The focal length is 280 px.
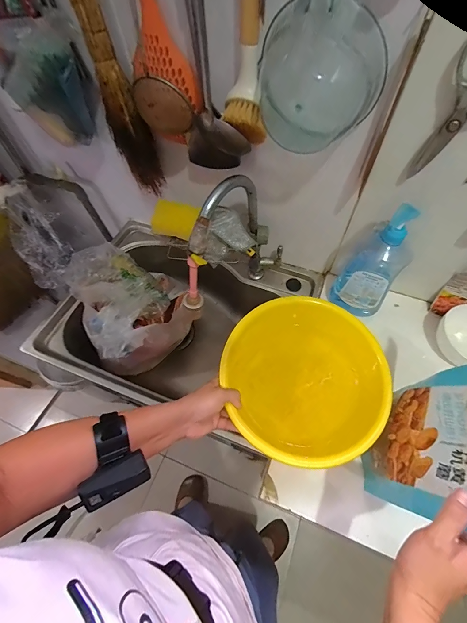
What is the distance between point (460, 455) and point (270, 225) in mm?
497

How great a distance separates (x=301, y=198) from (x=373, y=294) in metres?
0.239

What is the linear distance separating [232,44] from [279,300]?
0.383m

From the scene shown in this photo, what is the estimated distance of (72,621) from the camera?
0.203 m

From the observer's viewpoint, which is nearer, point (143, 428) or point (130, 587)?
point (130, 587)

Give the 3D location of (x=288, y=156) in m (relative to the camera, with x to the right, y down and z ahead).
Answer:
(0.096, -0.264, 0.457)

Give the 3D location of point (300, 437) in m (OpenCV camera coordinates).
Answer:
(0.125, 0.226, 0.520)

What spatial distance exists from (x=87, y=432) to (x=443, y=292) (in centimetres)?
69.0

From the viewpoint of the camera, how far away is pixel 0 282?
3.063 ft

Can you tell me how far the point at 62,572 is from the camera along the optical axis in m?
0.224

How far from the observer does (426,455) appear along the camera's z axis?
14.29 inches

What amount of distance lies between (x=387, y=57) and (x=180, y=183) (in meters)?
0.433

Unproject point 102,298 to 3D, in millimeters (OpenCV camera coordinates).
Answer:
(-289, -33, 661)

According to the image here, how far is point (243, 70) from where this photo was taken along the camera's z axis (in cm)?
35.1

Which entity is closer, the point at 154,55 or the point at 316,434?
the point at 154,55

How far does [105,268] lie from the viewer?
2.296 ft

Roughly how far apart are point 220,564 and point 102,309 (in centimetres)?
50.1

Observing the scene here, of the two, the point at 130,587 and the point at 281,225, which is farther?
the point at 281,225

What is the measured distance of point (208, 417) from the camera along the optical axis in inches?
16.72

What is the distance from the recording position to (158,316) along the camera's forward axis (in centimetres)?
71.3

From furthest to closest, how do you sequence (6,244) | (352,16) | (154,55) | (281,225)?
(6,244)
(281,225)
(154,55)
(352,16)

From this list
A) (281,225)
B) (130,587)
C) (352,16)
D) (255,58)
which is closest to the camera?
(130,587)

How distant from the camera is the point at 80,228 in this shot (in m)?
0.878
